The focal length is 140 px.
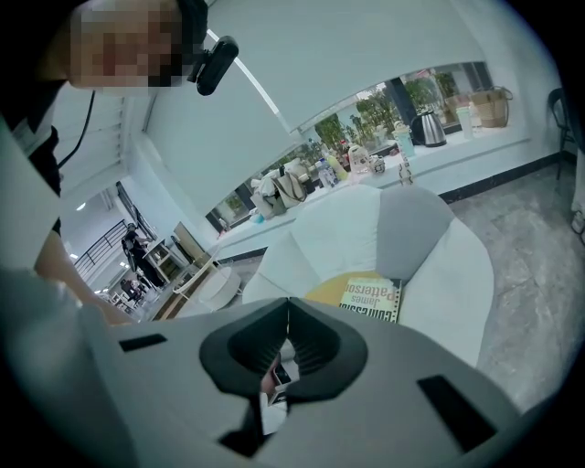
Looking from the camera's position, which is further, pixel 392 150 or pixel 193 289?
pixel 193 289

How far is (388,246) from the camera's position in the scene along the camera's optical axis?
0.419m

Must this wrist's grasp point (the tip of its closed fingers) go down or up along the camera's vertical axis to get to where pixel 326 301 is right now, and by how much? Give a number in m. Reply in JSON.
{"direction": "down", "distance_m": 0.195}

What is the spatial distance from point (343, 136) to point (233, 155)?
0.949 meters

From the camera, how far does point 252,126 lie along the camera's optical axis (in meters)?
0.890

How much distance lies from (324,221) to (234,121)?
108.9cm

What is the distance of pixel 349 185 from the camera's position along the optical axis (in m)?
0.762

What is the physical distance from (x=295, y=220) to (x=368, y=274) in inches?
17.03

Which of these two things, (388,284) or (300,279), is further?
(300,279)

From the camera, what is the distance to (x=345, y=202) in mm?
555

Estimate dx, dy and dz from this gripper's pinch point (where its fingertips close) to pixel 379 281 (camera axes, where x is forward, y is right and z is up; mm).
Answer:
(265, 277, -101)

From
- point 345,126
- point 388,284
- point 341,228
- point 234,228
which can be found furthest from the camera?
point 234,228

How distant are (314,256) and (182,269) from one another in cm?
290.1

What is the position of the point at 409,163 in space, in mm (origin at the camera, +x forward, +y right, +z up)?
(574, 645, 378)

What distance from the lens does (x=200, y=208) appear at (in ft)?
5.290

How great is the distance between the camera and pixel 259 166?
1.067m

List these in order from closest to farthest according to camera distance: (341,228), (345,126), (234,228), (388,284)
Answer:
(388,284), (341,228), (345,126), (234,228)

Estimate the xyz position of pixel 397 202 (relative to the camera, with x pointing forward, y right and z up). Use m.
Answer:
(0.395, 0.353, 0.100)

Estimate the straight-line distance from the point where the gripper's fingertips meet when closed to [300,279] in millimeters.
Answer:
526

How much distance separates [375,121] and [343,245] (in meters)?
1.068

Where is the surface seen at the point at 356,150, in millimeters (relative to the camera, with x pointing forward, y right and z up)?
(714, 382, 489)

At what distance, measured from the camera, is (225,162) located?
113.5 centimetres

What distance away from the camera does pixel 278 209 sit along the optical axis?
3.443 ft

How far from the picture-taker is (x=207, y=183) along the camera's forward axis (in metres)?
1.339

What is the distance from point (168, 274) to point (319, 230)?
11.452ft

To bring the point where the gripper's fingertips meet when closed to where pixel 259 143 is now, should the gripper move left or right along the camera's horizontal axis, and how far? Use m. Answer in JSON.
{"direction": "left", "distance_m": 0.248}
